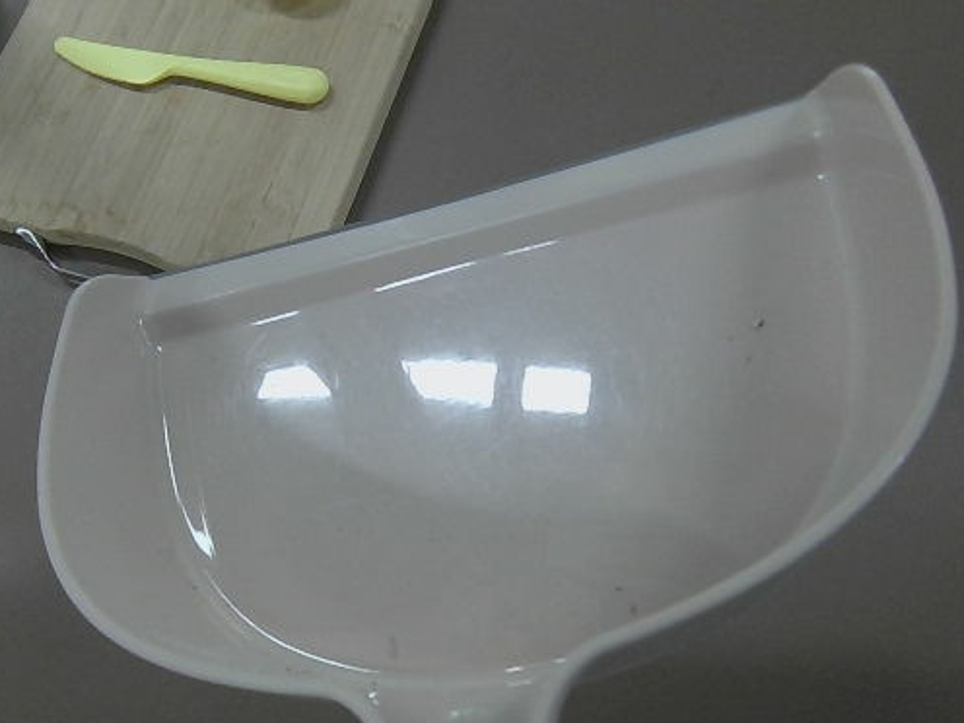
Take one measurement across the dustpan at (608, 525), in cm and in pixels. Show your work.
Real size ~ 16.1 cm
Edge pixels: (144, 658), (914, 439)
Size in the image = sqrt((914 - 144)**2 + (658 - 439)**2) = 801 px
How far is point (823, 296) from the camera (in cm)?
23.9
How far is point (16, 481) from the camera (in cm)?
47.8
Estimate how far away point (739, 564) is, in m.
0.219
